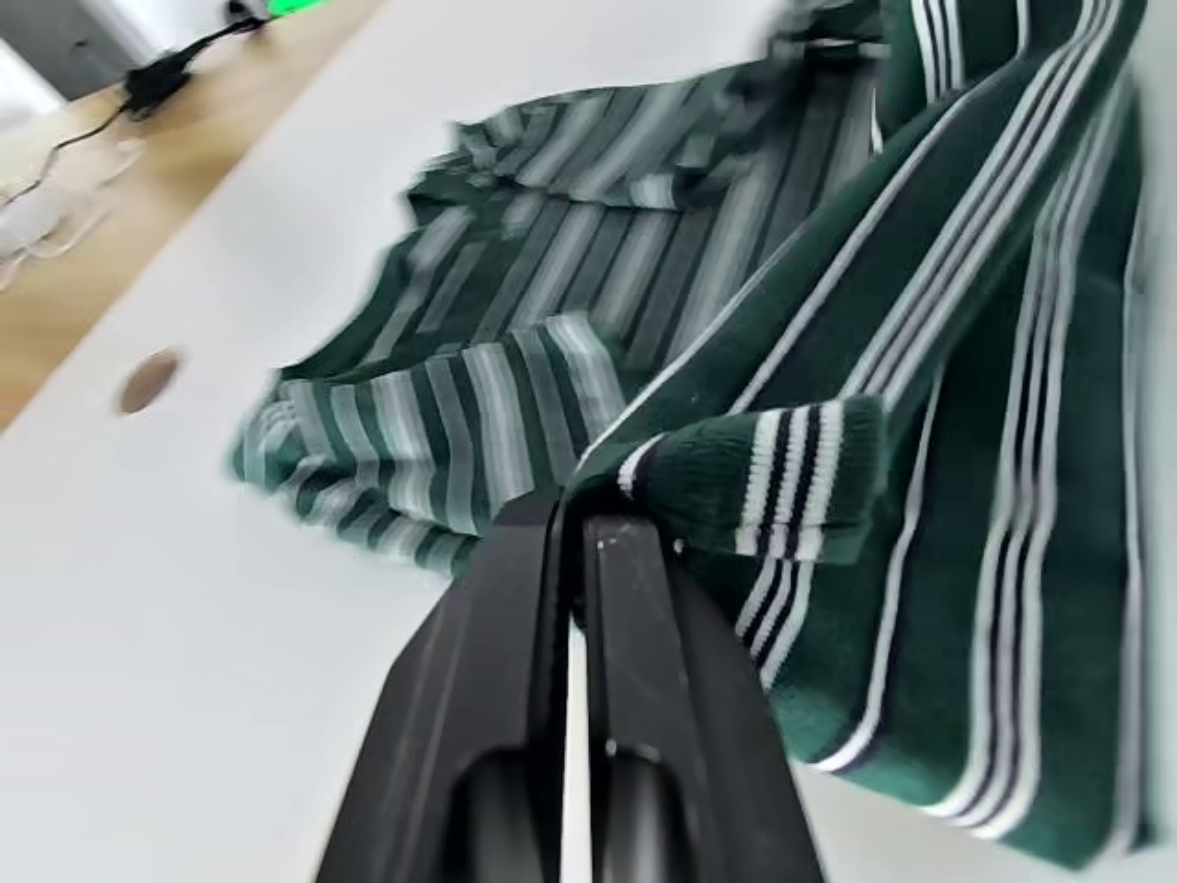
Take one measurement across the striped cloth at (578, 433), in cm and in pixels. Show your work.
True size ≈ 30.5 cm
Edges: (243, 434), (1135, 432)
Size in the image = √((1135 - 243)² + (434 - 432)²) = 892 px
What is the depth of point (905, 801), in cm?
11.2
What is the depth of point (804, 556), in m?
0.078
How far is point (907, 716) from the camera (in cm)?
11.2
